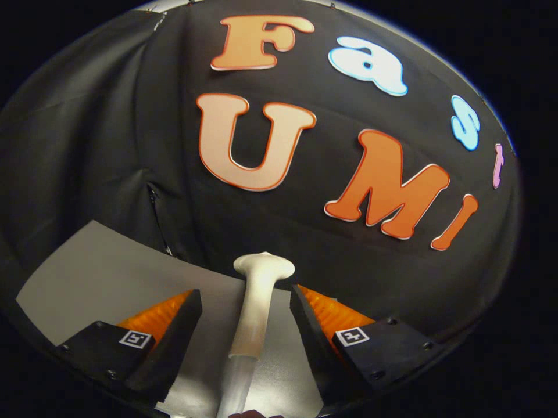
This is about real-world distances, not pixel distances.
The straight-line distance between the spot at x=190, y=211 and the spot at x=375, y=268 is 74.3 cm.
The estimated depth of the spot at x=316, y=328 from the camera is 8.5 cm.
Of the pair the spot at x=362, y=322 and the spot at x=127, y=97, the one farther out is the spot at x=127, y=97.
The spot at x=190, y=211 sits 67.6 cm from the camera.
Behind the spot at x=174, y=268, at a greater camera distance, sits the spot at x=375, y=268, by 34.1 cm.
